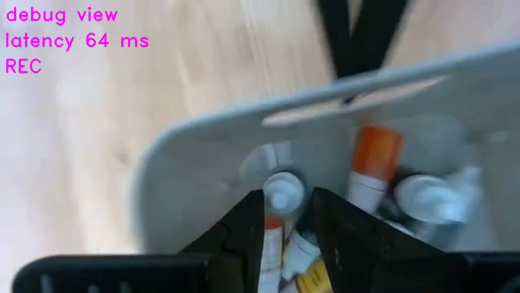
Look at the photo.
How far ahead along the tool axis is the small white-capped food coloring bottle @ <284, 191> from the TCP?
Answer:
1.2 centimetres
